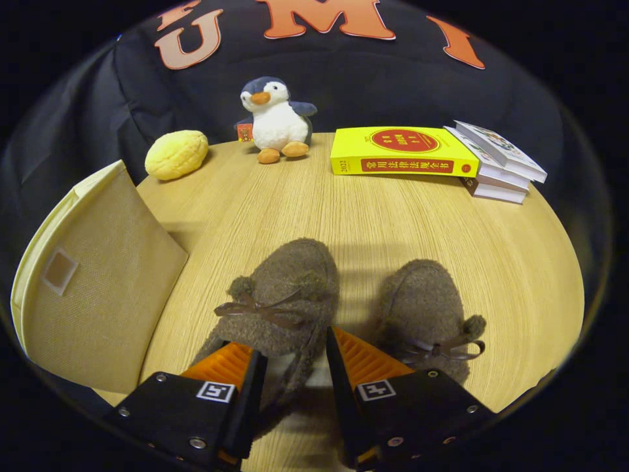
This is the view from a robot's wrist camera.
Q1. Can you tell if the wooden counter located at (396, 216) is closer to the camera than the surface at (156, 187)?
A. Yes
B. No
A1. A

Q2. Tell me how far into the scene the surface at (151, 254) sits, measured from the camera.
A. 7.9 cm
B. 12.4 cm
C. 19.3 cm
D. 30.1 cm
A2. C

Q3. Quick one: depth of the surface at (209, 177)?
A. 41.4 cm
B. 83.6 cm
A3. A

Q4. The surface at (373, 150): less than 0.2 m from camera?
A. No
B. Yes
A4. A

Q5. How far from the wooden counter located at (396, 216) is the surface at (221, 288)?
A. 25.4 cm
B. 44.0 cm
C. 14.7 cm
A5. A

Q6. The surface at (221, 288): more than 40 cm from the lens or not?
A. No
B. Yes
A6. A

